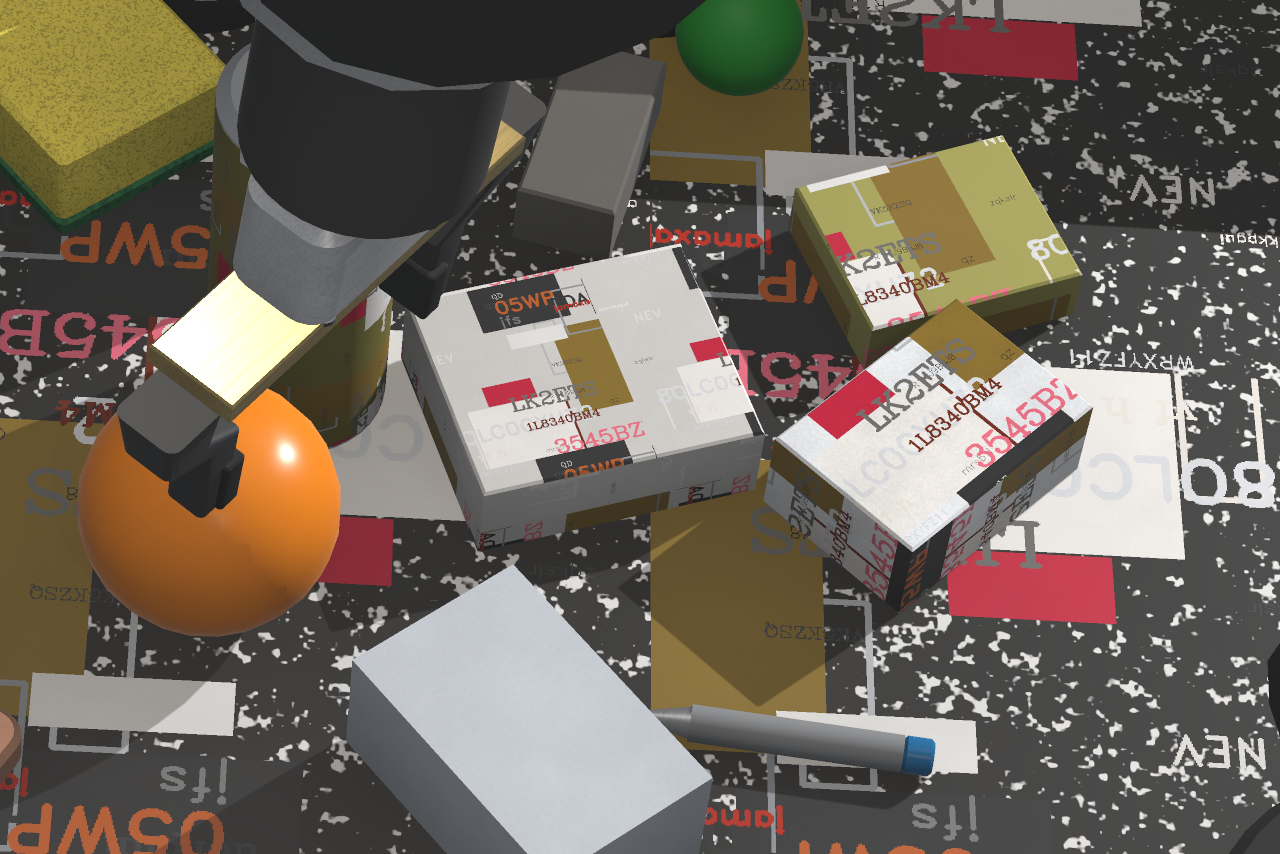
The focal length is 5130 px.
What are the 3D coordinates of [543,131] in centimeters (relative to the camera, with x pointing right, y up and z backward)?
(-2.9, 8.9, -155.2)

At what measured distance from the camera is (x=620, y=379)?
1.490 m

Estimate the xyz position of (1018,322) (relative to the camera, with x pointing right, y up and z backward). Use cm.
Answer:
(11.4, 3.2, -154.8)

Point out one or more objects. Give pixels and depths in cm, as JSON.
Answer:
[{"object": "ball", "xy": [741, 44], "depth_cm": 157.0}, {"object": "box", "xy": [927, 454], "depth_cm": 147.9}]

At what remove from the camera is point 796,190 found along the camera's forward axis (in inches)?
61.09

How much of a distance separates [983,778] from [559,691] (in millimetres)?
130

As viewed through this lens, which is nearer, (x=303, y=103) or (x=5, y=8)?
(x=303, y=103)

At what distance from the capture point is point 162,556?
1.409 metres

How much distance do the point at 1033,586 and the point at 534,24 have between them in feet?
2.020

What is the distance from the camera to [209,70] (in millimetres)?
1540

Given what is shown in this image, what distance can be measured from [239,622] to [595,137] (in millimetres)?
213

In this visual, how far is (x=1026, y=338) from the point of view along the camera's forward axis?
1.550 metres

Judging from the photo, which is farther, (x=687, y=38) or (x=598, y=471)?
(x=687, y=38)

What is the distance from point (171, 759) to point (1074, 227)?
341 mm

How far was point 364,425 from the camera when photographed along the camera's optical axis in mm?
1499

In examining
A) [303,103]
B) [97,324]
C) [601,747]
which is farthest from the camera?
[97,324]

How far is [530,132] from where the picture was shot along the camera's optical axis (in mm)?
1078

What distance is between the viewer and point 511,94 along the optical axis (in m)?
1.079
